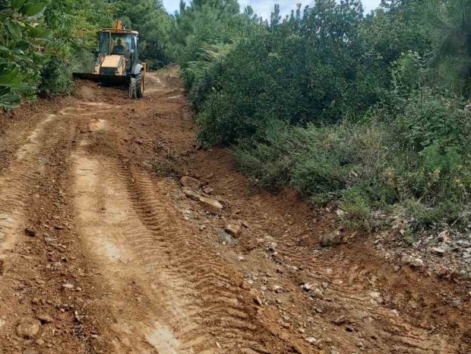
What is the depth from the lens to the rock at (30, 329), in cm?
358.6
